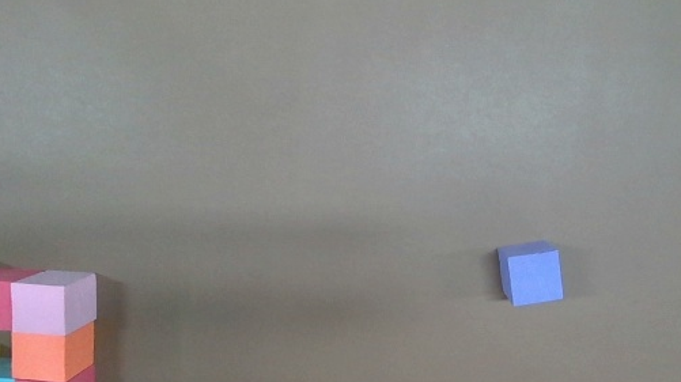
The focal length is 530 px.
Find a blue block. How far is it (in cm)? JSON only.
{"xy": [530, 264], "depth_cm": 59.9}
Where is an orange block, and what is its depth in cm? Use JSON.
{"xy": [53, 359], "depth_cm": 60.8}
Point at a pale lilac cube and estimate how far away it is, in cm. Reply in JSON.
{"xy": [53, 302], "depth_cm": 59.4}
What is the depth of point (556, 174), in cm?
64.5
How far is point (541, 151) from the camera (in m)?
0.640
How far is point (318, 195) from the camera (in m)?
0.643
